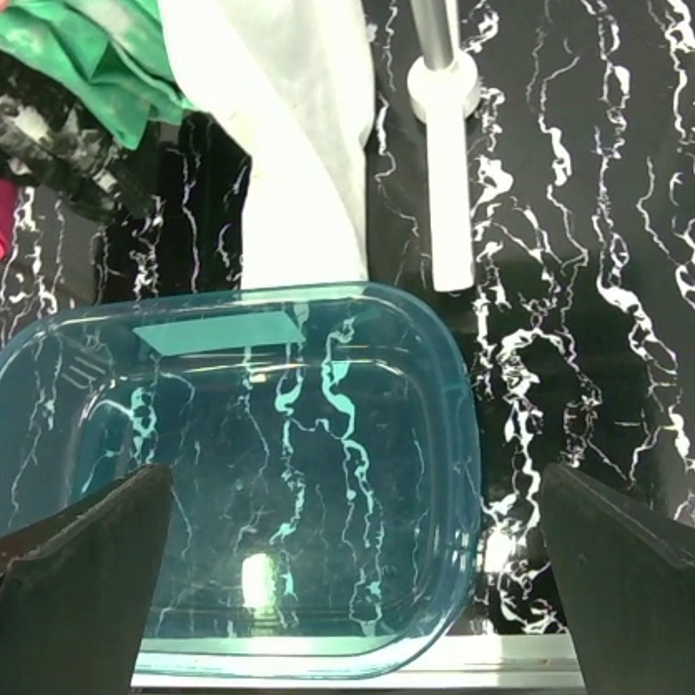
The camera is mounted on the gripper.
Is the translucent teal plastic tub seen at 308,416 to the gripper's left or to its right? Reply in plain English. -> To line up with the translucent teal plastic tub seen at 308,416, the gripper must shift left.
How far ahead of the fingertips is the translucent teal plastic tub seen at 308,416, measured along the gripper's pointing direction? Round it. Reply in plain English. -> Moving straight along its axis, the tool tip reaches the level of the translucent teal plastic tub seen at 308,416 after 23 centimeters.
